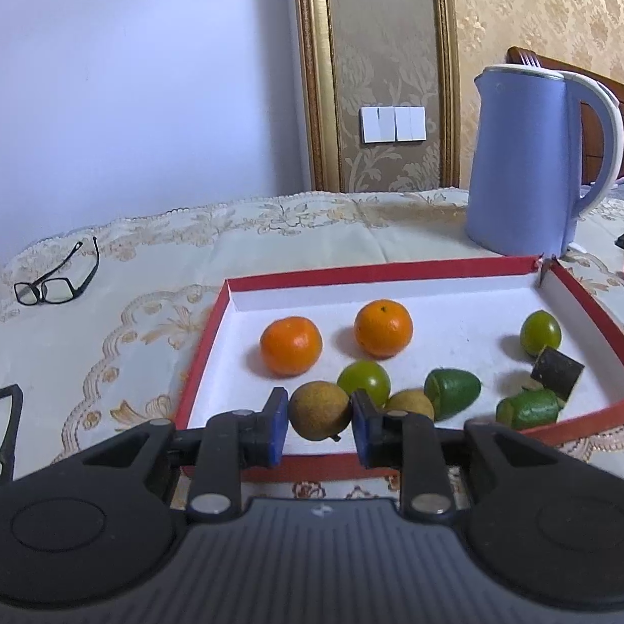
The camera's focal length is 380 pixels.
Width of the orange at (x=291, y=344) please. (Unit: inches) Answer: about 1.7 inches
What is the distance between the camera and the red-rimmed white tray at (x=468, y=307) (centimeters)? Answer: about 32.0 centimeters
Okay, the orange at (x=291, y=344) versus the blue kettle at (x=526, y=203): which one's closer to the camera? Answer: the orange
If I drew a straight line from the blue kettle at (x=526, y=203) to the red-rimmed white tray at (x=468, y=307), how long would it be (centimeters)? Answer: about 16.6 centimeters
